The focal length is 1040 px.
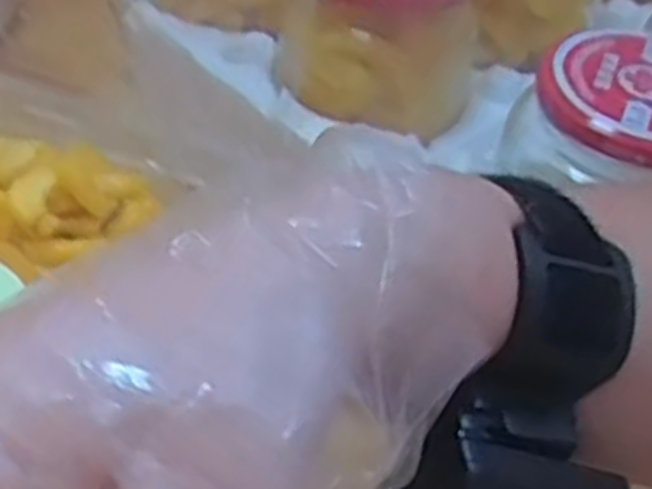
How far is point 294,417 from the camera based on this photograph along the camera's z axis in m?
0.19

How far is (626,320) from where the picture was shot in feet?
0.85

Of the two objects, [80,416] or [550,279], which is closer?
[80,416]

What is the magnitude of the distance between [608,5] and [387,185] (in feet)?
1.05

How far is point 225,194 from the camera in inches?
8.85

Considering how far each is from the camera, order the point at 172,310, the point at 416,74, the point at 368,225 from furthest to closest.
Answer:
the point at 416,74
the point at 368,225
the point at 172,310

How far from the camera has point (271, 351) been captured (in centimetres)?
19.0

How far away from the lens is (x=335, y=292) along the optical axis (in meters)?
0.20

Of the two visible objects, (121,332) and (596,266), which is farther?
(596,266)

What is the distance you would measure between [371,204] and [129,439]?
75mm

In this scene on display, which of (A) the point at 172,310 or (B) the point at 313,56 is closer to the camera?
(A) the point at 172,310

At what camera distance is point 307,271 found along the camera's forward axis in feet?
0.67

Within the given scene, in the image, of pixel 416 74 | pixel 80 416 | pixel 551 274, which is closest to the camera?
pixel 80 416

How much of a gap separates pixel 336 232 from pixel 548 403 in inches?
3.28

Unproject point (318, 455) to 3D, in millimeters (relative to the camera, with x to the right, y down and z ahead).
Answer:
(-1, 38, 187)

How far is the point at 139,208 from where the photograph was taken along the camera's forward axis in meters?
0.41

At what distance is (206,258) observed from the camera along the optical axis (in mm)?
204

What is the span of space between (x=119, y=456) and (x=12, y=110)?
1.026 ft

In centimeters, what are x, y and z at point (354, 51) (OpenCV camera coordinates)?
(1.1, -7.9, 43.4)

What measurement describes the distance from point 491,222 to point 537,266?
0.65 inches

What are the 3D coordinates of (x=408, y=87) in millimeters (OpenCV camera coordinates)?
(34, -65, 444)

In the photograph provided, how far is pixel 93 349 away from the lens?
17.9 cm
